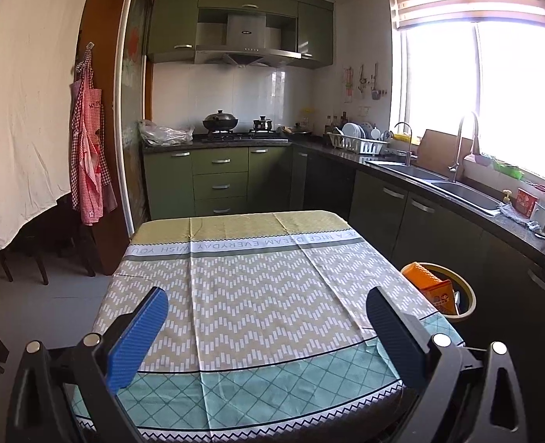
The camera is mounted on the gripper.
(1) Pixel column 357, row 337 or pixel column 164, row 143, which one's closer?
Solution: Between pixel column 164, row 143 and pixel column 357, row 337, the one that comes first in depth is pixel column 357, row 337.
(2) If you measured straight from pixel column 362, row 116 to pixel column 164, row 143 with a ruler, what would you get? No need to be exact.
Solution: A string stretched from pixel column 362, row 116 to pixel column 164, row 143 would measure 1.7m.
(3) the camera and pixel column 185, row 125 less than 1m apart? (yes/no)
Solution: No
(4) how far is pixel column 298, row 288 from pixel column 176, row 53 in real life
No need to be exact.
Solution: A straight line from pixel column 176, row 53 to pixel column 298, row 288 would be 2.2m long.
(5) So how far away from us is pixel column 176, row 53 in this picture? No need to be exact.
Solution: From the lens, pixel column 176, row 53 is about 1.6m away.
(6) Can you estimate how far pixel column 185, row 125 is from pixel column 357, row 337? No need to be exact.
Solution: Pixel column 357, row 337 and pixel column 185, row 125 sit about 2.4m from each other.
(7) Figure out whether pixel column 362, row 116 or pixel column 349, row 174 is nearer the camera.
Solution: Of pixel column 349, row 174 and pixel column 362, row 116, the shallower in depth is pixel column 349, row 174.
